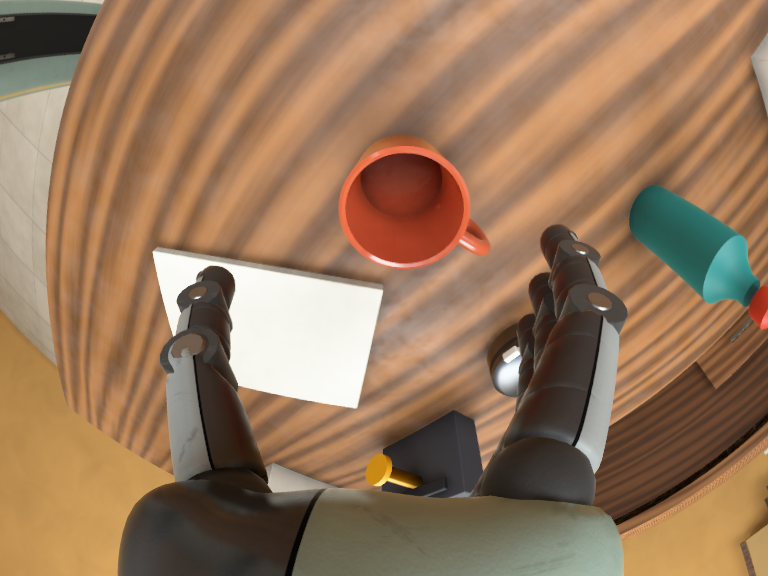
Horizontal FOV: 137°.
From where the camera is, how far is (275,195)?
0.271 meters

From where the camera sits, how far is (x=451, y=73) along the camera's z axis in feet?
0.691

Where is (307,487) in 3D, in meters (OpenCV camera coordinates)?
(-0.160, 0.417, 0.572)

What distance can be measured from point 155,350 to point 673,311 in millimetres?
771

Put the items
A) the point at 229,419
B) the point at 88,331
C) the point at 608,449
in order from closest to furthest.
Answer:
the point at 229,419 → the point at 88,331 → the point at 608,449

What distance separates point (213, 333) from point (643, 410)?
1744 mm

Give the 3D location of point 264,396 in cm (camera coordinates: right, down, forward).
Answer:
(-17.6, 16.0, 43.4)

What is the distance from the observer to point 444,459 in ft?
1.273

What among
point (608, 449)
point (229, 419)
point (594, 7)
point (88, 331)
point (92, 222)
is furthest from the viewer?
point (608, 449)

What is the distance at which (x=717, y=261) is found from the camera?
15.4 centimetres

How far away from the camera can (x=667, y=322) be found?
345 mm

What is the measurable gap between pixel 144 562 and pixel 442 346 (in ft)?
1.178

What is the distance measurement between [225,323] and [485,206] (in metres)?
0.238

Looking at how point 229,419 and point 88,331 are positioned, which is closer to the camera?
point 229,419

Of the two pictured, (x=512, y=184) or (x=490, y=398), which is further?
(x=490, y=398)

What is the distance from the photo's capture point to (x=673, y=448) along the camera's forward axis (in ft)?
2.868

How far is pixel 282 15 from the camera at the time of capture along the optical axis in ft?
0.599

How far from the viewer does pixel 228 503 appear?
0.113ft

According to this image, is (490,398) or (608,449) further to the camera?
(608,449)

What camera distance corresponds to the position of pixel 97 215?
10.84 inches

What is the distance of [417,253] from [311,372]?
0.770ft

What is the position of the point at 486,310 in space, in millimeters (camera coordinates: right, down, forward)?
(111, 24, 336)

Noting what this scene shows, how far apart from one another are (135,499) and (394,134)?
10.745ft
